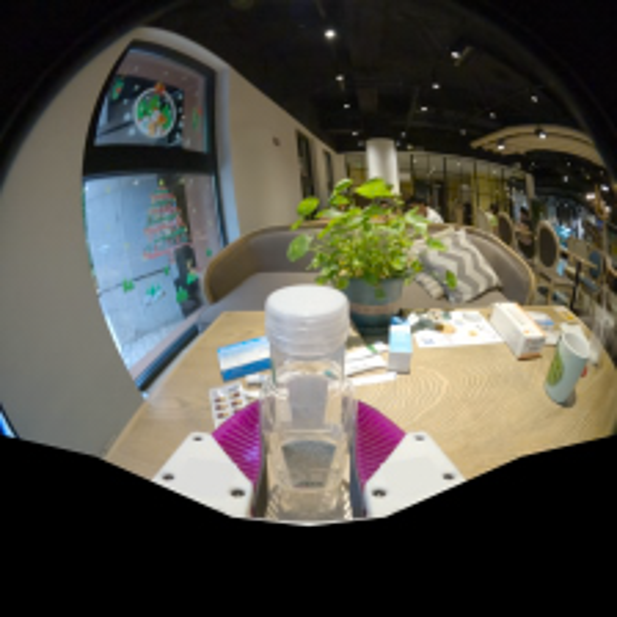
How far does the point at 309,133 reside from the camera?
3.54 meters

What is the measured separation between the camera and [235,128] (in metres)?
1.41

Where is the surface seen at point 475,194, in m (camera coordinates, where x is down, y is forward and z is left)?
(-2.950, 4.580, -4.319)

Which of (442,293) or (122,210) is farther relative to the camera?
(442,293)

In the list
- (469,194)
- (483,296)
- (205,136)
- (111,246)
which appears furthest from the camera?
(469,194)

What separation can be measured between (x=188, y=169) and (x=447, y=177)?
6.11 m

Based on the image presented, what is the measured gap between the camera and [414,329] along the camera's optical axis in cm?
47.0

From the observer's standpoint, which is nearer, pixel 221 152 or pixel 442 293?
pixel 442 293

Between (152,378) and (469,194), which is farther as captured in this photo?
(469,194)

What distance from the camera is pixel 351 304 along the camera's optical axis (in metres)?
0.47

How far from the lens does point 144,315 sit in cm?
96.5

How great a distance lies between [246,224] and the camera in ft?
5.82

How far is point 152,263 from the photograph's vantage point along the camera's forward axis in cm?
101.1

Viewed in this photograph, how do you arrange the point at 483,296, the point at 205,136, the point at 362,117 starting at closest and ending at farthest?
the point at 483,296
the point at 205,136
the point at 362,117

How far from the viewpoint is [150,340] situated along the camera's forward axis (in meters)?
1.00

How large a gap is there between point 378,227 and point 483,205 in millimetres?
6601

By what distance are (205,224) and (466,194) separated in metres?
6.24

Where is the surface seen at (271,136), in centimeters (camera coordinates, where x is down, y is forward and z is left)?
(-186.5, 210.9, 40.9)

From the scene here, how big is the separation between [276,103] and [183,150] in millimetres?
1954

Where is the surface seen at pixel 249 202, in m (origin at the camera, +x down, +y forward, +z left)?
(-0.856, 1.789, 0.485)

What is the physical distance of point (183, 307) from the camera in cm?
126.5

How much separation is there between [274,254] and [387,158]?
433.7 cm

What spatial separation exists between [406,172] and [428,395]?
20.789ft
